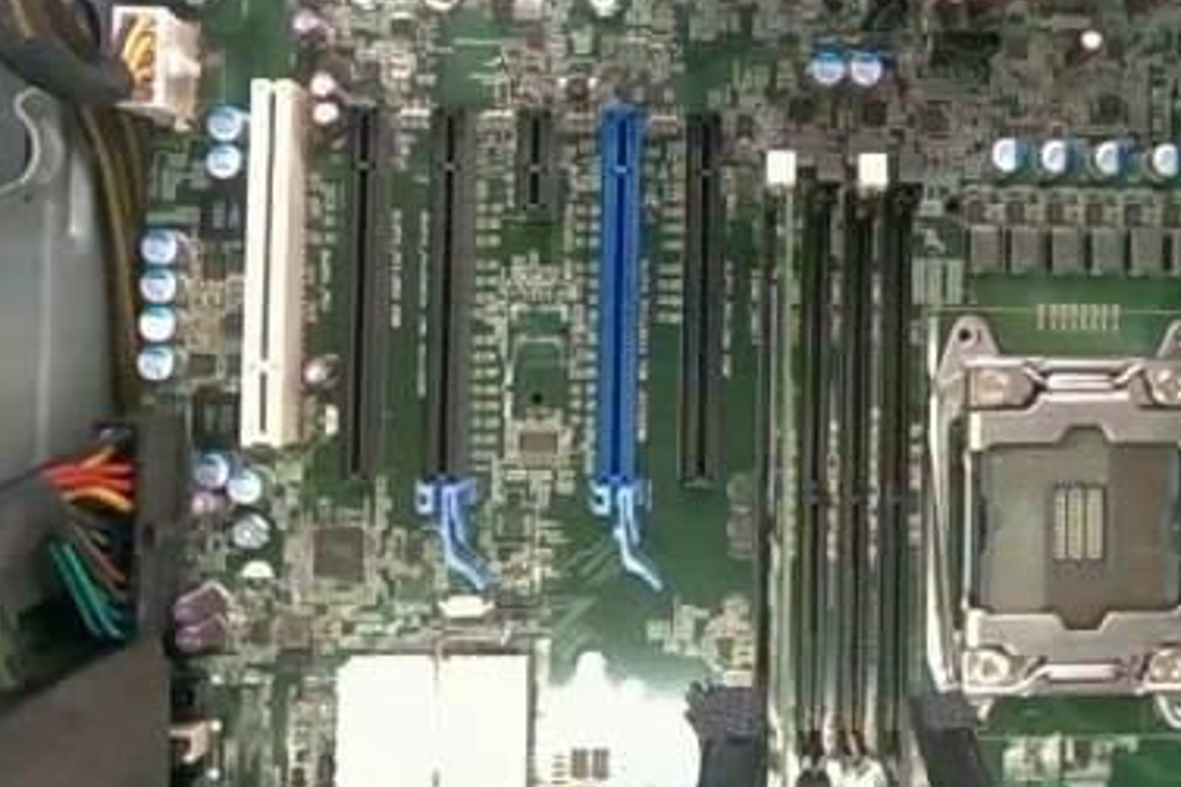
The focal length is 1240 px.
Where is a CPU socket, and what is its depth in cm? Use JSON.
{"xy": [1079, 553], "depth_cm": 31.5}
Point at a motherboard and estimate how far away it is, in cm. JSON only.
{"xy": [640, 330], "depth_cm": 31.1}
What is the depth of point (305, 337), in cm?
30.5
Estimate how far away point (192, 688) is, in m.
0.295
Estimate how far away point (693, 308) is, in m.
0.310
